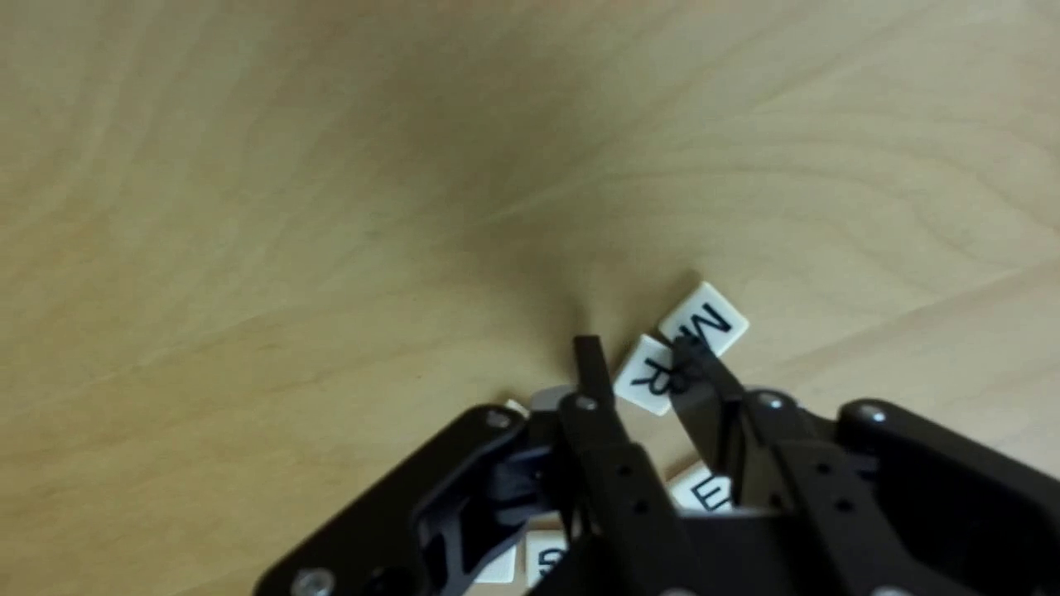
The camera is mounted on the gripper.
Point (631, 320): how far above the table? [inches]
Its height is 0 in.
